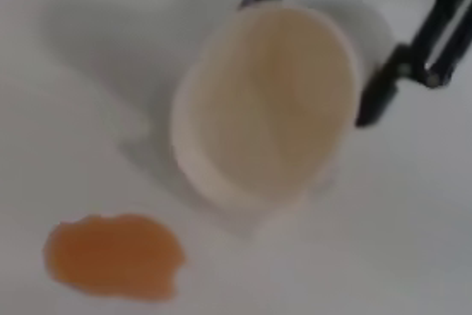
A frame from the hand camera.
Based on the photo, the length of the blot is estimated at 2 inches.
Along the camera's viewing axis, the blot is 14 inches out.
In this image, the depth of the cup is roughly 15 inches.
